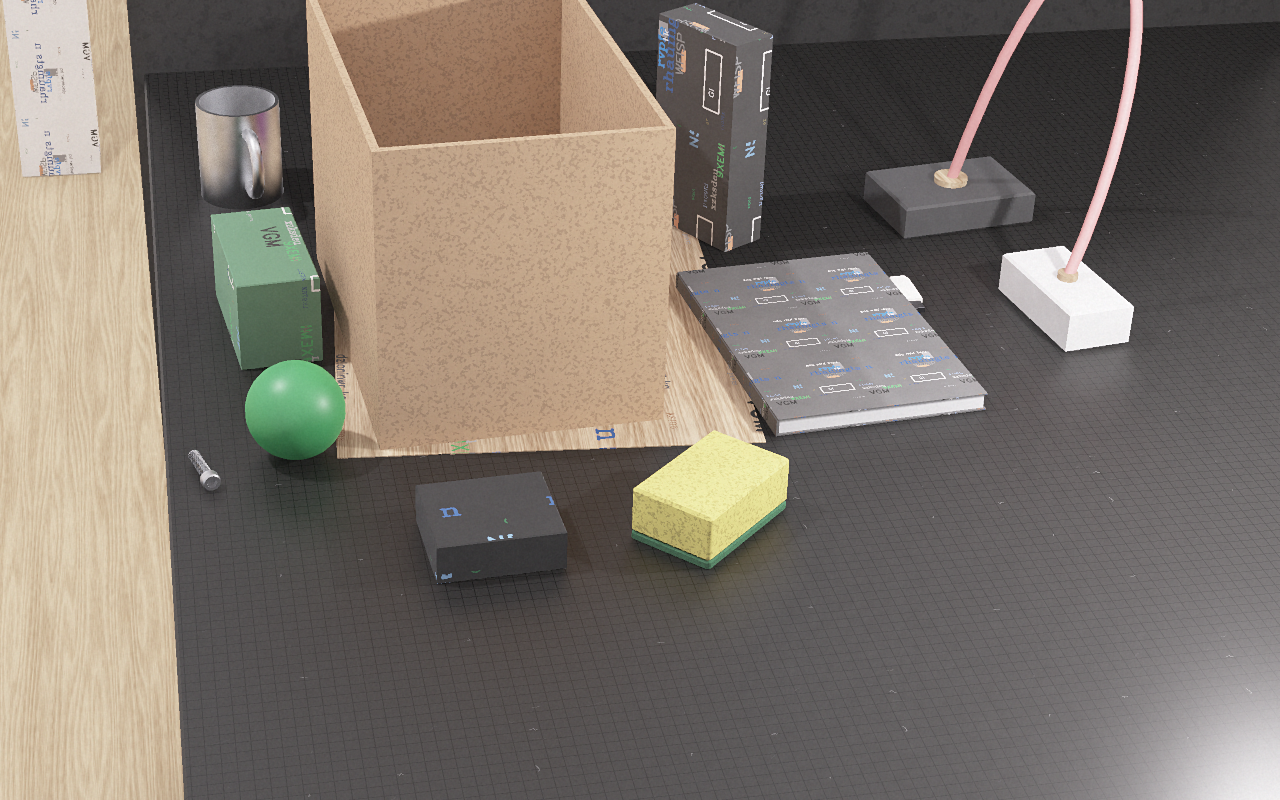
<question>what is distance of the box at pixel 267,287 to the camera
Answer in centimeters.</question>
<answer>160</answer>
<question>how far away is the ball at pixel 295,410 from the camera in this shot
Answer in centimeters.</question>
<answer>148</answer>
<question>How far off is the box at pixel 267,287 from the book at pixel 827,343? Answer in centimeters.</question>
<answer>41</answer>
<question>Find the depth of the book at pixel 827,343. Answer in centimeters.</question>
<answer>166</answer>
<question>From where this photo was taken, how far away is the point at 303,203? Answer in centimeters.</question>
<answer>187</answer>
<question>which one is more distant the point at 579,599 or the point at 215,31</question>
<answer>point at 215,31</answer>
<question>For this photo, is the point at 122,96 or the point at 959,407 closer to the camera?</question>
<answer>point at 959,407</answer>
